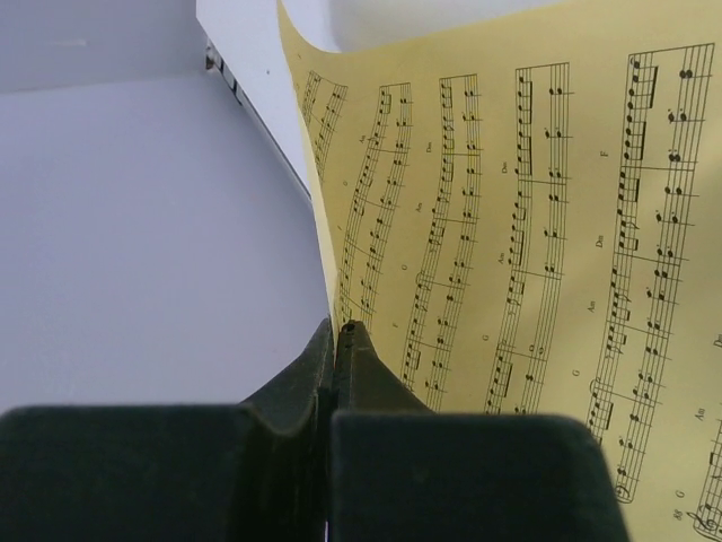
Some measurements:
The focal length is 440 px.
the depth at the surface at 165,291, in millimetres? 329 mm.
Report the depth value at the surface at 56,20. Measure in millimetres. It's about 346 mm away.
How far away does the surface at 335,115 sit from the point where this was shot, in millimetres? Roughly 227 mm from the viewpoint.
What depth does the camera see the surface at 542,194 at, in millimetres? The depth is 182 mm.
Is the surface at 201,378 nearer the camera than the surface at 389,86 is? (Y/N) N
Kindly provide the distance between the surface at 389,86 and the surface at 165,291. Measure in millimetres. Approximately 224 mm.
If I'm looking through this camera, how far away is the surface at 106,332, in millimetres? Depth: 303 mm.
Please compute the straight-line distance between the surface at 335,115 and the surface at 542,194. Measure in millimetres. They're about 111 mm apart.
